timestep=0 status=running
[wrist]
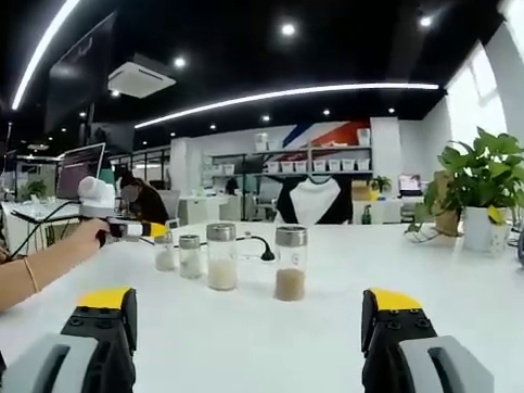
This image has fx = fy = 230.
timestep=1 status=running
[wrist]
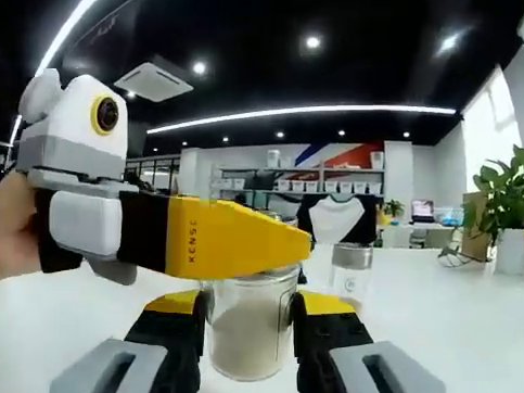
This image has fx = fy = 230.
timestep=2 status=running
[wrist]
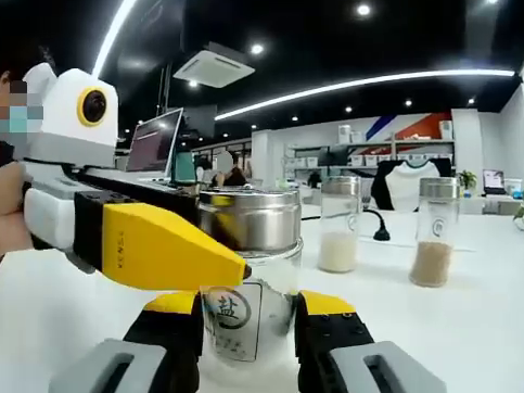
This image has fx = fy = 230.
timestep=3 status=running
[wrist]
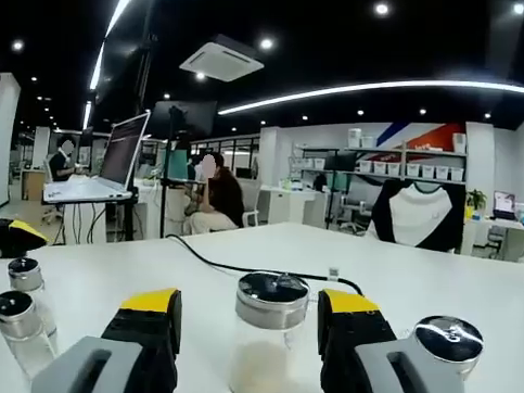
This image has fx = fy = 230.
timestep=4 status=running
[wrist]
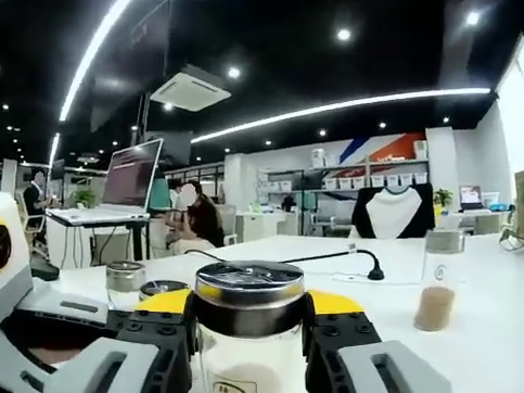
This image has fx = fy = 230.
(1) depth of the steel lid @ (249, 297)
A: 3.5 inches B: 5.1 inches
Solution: A
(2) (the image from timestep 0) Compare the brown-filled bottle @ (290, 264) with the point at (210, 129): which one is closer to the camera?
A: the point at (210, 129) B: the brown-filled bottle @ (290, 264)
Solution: B
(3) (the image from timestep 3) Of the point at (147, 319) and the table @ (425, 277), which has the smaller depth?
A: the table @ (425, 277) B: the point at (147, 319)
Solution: B
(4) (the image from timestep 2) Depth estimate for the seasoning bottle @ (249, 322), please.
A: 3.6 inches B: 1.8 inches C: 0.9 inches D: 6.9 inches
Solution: A
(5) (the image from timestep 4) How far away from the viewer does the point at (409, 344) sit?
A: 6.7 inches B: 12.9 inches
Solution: A
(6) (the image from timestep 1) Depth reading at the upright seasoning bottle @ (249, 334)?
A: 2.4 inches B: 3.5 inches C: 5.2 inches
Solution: B
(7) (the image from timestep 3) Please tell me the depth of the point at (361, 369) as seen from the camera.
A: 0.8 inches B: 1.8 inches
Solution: B
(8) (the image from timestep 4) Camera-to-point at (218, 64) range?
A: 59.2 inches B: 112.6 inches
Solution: B
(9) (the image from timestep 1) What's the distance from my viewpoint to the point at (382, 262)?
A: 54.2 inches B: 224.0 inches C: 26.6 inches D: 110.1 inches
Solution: C
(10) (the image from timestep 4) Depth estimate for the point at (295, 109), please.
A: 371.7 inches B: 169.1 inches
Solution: B
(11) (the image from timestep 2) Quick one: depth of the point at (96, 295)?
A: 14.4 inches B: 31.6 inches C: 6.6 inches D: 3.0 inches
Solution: C
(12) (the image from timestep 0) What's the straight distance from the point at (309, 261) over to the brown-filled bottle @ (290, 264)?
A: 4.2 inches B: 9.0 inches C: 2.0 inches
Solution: B
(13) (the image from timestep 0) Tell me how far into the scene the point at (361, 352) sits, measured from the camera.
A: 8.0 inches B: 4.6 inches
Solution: A
